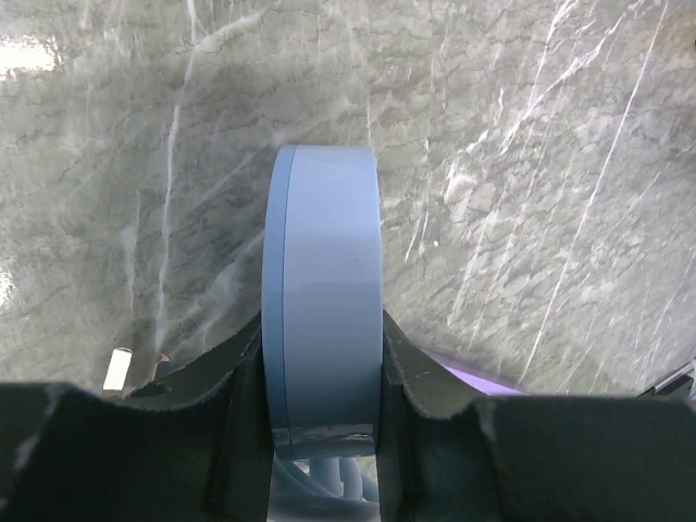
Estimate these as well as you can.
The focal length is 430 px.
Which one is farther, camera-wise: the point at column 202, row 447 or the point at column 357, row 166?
The point at column 357, row 166
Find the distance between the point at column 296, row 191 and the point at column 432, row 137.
Approx. 137 mm
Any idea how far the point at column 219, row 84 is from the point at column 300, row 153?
Approx. 67 mm
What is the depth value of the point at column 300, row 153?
Approx. 122 mm
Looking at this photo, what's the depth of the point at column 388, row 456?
Approx. 95 mm
